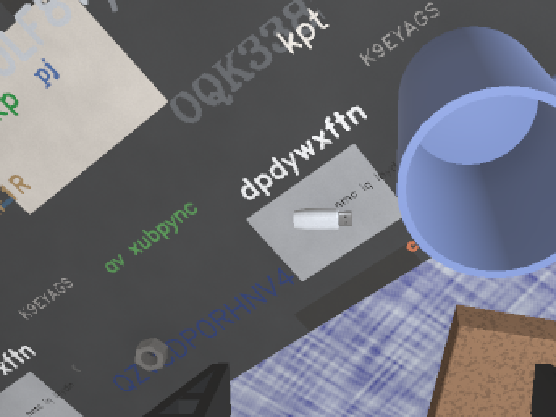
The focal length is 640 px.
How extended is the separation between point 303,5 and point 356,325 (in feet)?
0.584

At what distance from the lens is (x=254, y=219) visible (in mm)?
345

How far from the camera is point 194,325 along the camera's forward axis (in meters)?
0.382

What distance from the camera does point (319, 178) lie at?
1.077ft

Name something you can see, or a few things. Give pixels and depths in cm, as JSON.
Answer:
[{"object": "nut", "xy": [149, 359], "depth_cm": 39.3}, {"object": "plug", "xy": [322, 219], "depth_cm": 32.8}, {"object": "box", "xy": [487, 400], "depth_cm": 34.5}, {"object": "mug", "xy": [508, 151], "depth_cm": 30.0}]

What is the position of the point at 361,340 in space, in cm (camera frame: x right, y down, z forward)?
(4.8, 7.6, 36.8)

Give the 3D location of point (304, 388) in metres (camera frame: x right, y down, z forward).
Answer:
(0.017, 0.109, 0.390)

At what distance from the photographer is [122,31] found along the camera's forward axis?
314 mm

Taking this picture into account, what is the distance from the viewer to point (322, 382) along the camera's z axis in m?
0.386

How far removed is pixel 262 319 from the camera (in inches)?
14.65

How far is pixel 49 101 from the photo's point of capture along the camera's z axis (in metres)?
0.336

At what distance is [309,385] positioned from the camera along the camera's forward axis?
38.8 cm
